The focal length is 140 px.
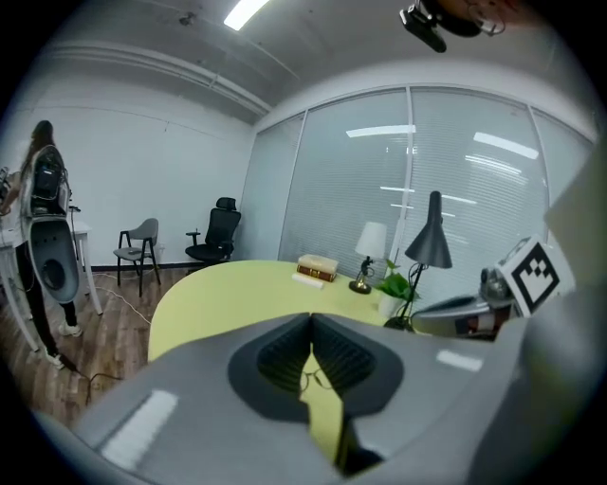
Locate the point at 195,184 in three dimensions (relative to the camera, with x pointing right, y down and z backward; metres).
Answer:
(-1.647, -0.843, -1.724)

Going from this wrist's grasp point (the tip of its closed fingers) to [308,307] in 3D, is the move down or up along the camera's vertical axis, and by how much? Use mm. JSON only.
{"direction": "down", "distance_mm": 193}

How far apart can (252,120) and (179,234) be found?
229.5cm

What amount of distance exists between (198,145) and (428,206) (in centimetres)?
280.2

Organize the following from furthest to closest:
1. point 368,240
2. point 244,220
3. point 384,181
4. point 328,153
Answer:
1. point 244,220
2. point 328,153
3. point 384,181
4. point 368,240

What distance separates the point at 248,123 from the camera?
2.003 metres

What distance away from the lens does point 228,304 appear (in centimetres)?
41.4

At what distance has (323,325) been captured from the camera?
87 millimetres

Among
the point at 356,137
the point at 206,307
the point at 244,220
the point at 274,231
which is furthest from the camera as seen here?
the point at 244,220

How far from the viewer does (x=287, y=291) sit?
594 mm

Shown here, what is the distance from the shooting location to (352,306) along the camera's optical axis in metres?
0.555

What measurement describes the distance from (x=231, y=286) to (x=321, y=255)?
32.29 inches

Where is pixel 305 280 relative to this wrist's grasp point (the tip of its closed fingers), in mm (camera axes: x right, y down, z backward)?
(-13, 145, -581)

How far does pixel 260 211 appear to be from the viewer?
5.939 ft

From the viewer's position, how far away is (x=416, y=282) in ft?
1.376

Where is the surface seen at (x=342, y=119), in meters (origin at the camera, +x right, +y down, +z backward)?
(0.339, -1.150, -1.092)

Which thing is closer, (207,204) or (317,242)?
(317,242)

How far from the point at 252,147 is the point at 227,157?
1.519 feet

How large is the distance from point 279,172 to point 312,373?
1.781 meters

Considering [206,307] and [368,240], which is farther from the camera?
[368,240]

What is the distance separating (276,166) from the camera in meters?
1.640

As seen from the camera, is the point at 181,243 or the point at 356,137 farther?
the point at 181,243

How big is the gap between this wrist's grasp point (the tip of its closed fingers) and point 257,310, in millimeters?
396

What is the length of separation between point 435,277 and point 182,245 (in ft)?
9.620

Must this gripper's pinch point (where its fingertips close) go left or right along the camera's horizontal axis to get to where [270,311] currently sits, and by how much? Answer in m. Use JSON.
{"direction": "left", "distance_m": 0.127}

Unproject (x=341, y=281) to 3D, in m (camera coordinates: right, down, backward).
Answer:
(0.211, 0.248, -0.831)

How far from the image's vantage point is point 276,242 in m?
1.585
